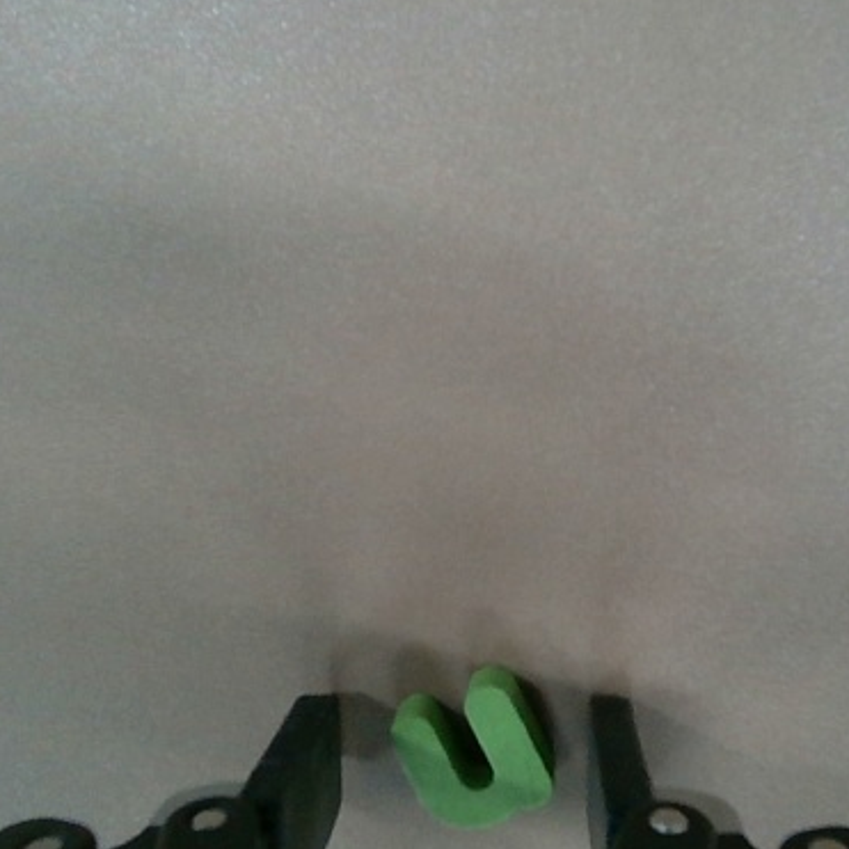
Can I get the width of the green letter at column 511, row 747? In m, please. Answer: 0.025
